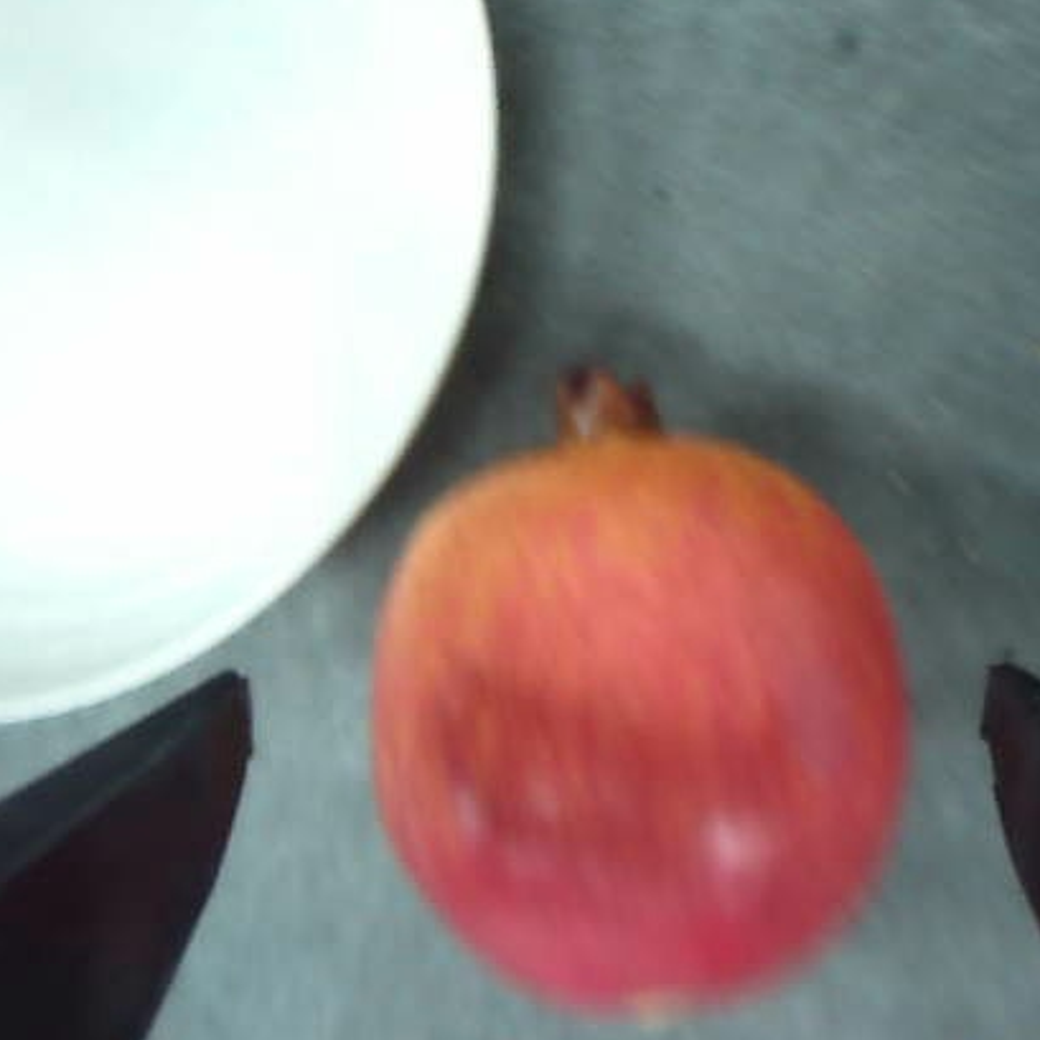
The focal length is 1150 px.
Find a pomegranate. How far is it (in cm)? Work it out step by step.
Position in the image: (639, 713)
Opposite edges: (433, 510), (841, 919)
Apparent span = √((841 - 433)² + (919 - 510)²) = 578 px
Actual span ≈ 7.3 cm
Depth = focal length · actual span / apparent span = 1150 · 7.3 / 578 = 14.5 cm
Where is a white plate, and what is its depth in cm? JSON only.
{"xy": [143, 97], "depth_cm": 23.0}
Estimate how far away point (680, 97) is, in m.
0.211
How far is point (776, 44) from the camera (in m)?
0.209
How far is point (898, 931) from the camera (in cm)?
19.2
